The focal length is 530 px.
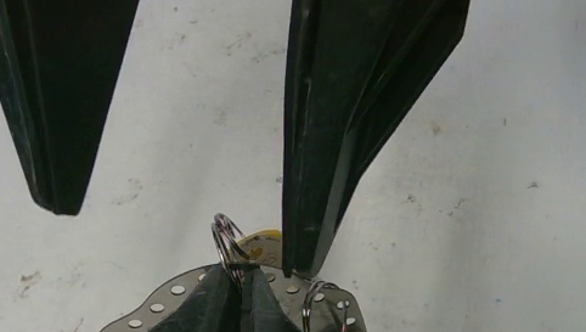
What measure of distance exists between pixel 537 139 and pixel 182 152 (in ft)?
0.783

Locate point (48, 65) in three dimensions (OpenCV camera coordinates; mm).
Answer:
(-60, -24, 126)

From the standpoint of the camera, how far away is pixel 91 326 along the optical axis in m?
0.319

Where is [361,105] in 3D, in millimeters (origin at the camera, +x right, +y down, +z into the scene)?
(15, -13, 121)

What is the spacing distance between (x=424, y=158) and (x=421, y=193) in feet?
0.088

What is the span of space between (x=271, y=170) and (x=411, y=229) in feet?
0.336

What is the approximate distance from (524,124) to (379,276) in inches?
5.47

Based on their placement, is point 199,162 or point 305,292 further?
point 199,162

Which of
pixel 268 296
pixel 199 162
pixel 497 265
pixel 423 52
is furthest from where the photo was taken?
pixel 199 162

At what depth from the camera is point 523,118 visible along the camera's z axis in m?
0.352

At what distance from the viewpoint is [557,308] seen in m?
0.279

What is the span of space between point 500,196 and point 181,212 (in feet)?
0.669

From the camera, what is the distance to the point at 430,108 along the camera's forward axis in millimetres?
369

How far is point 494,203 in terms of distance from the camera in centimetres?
32.1

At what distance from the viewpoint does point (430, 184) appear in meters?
0.336

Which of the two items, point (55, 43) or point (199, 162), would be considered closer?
point (55, 43)

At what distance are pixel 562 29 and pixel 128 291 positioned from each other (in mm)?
347

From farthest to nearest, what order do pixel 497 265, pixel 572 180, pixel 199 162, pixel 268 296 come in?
pixel 199 162, pixel 572 180, pixel 497 265, pixel 268 296

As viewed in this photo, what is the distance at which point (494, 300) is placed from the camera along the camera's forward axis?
287 mm

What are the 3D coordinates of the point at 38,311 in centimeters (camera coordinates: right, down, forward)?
(-17.0, 9.7, 33.1)

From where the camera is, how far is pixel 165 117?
0.412 m

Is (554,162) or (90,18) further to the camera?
(554,162)

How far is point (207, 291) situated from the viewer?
0.383ft
